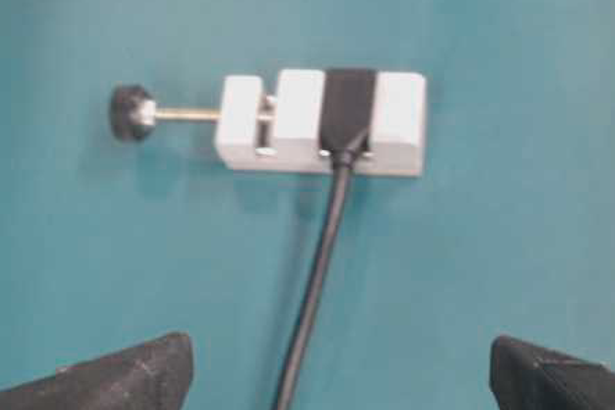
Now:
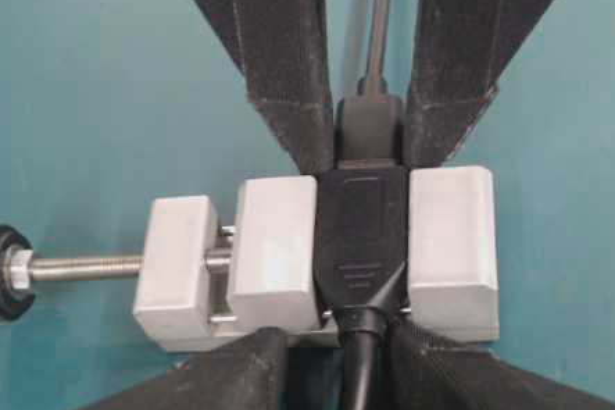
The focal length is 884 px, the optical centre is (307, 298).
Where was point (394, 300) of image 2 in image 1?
[361, 147]
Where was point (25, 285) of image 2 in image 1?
[150, 122]
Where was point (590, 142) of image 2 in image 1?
[489, 61]
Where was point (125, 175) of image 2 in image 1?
[204, 58]
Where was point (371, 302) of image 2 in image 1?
[349, 147]
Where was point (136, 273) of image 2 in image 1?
[216, 120]
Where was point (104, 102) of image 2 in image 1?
[191, 8]
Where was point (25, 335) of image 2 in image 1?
[143, 153]
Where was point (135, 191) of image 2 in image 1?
[211, 69]
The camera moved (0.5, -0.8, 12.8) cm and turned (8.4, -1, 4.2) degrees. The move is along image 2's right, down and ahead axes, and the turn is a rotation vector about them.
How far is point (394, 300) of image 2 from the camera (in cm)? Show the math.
Match in image 1: (361, 147)
Lens distortion: small
With the camera's turn undone = (361, 147) rotated by (-8.4, 1, -4.2) degrees = (369, 274)
Parallax in y = 274 - 300 = -26 px
Pixels from centre = 274 - 298 = -24 px
Depth = (focal length × move down - pixels from centre × move ahead) / parallax = (884 × (-0.8) - (-24) × 12.8) / (-26) = (-707.2 - (-307.2)) / (-26) = -400 / (-26) = 15.4 cm
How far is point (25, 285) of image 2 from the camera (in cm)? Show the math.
Match in image 1: (150, 122)
Lens distortion: small
With the camera's turn undone = (150, 122) rotated by (-8.4, 1, -4.2) degrees = (161, 265)
Parallax in x = 161 - 25 = 136 px
Pixels from centre = 161 - 307 = -146 px
Depth = (focal length × move right - pixels from centre × move ahead) / parallax = (884 × 0.5 - (-146) × 12.8) / 136 = (442 - (-1868.8)) / 136 = 2310.8 / 136 = 17.0 cm
